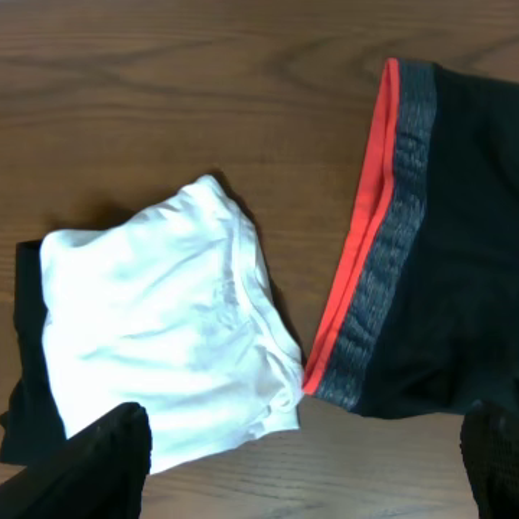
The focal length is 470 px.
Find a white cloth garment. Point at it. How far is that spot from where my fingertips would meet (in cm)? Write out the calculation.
Where the fingertips would meet: at (302, 425), depth ≈ 9.5 cm
White cloth garment: at (167, 339), depth ≈ 38.6 cm
Forward = object depth - fingertip depth = 38.6 - 9.5 = 29.1 cm
Right of the fingertips ≈ -11.4 cm
Down from the fingertips ≈ 3.2 cm
Distance = √(forward² + right² + down²) = √(29.1² + (-11.4)² + 3.2²) = 31.4 cm
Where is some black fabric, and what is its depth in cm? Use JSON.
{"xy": [33, 434], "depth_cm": 39.7}
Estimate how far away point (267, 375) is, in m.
0.41
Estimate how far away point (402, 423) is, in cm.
43.1
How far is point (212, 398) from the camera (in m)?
0.39
